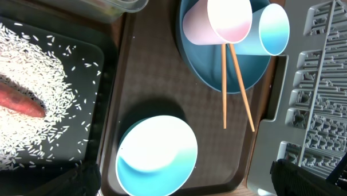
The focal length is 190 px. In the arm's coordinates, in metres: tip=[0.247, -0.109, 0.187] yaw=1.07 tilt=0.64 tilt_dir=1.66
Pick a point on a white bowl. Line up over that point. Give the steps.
White bowl: pixel (156, 155)
Spot straight below the gripper: (110, 114)
Gap right in the image: about 0.065 m
Gap up in the image: about -0.071 m
Image right, in the arm's axes = (cos(yaw), sin(yaw)) = (cos(1.07), sin(1.07)) = (0.480, 0.877)
Image up, in the arm's axes = (-sin(yaw), cos(yaw)) = (-0.877, 0.480)
Move = gap right * image right + gap up * image up = 0.065 * (0.480, 0.877) + (-0.071) * (-0.877, 0.480) = (0.093, 0.023) m
New position = tip + move = (0.247, -0.109) + (0.093, 0.023) = (0.340, -0.086) m
Distance to move = sqrt(0.093^2 + 0.023^2) = 0.096 m
Lined up already (within 0.02 m)? 0.096 >= 0.02, so no
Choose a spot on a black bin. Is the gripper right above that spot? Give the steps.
Black bin: pixel (98, 60)
Spot straight below the gripper: (110, 114)
Gap right in the image: about -0.013 m
Gap up in the image: about 0.072 m
Image right, in the arm's axes = (cos(yaw), sin(yaw)) = (cos(1.07), sin(1.07)) = (0.480, 0.877)
Image up, in the arm's axes = (-sin(yaw), cos(yaw)) = (-0.877, 0.480)
Move = gap right * image right + gap up * image up = -0.013 * (0.480, 0.877) + 0.072 * (-0.877, 0.480) = (-0.069, 0.023) m
New position = tip + move = (0.247, -0.109) + (-0.069, 0.023) = (0.178, -0.086) m
Distance to move = sqrt((-0.069)^2 + 0.023^2) = 0.073 m
Lined up (within 0.02 m)? 0.073 >= 0.02, so no
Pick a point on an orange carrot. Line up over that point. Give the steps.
Orange carrot: pixel (21, 102)
Spot straight below the gripper: (110, 114)
Gap right in the image: about -0.093 m
Gap up in the image: about 0.021 m
Image right, in the arm's axes = (cos(yaw), sin(yaw)) = (cos(1.07), sin(1.07)) = (0.480, 0.877)
Image up, in the arm's axes = (-sin(yaw), cos(yaw)) = (-0.877, 0.480)
Move = gap right * image right + gap up * image up = -0.093 * (0.480, 0.877) + 0.021 * (-0.877, 0.480) = (-0.063, -0.071) m
New position = tip + move = (0.247, -0.109) + (-0.063, -0.071) = (0.184, -0.180) m
Distance to move = sqrt((-0.063)^2 + (-0.071)^2) = 0.095 m
Lined up already (within 0.02 m)? 0.095 >= 0.02, so no
